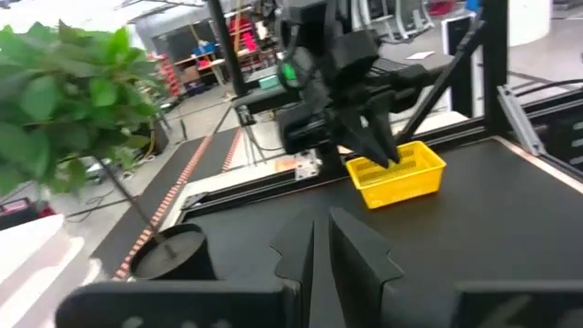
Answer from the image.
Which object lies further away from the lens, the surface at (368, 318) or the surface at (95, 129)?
The surface at (95, 129)
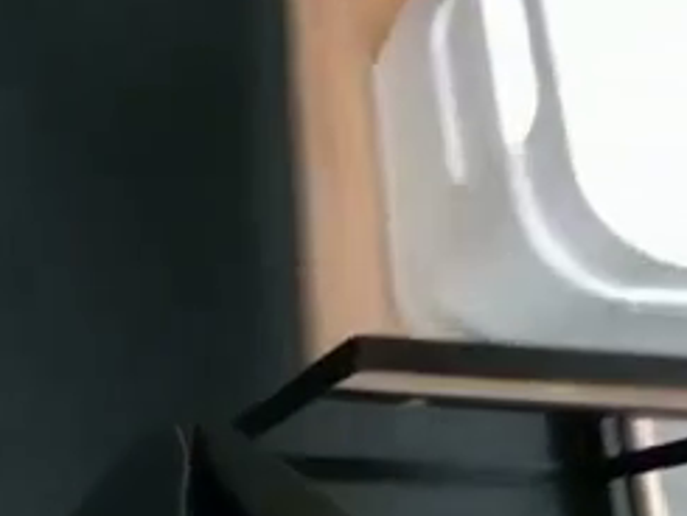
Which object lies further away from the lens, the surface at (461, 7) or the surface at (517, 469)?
The surface at (517, 469)
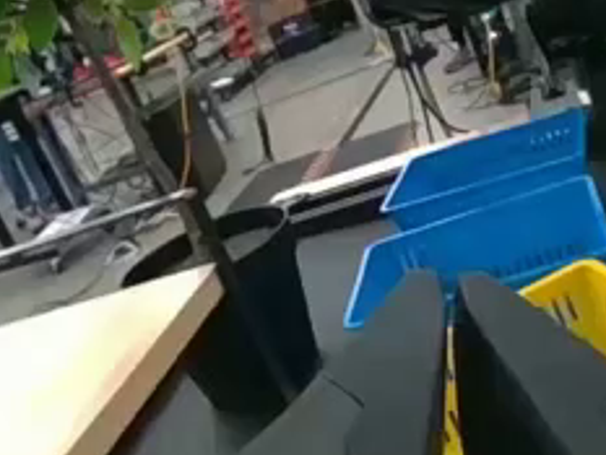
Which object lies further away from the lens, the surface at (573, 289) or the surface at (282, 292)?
The surface at (282, 292)
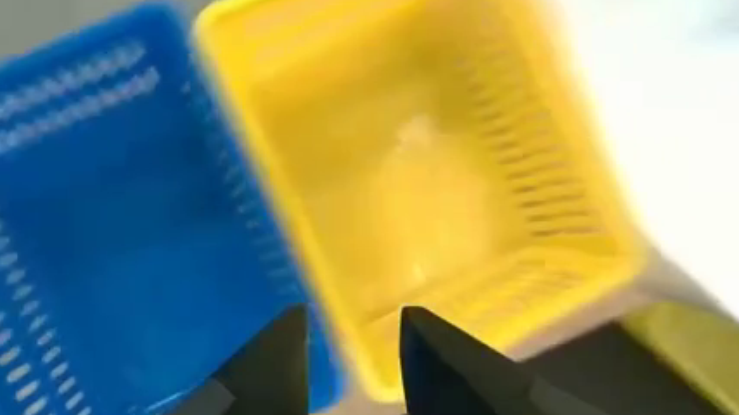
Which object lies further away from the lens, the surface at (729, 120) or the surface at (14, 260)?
The surface at (729, 120)
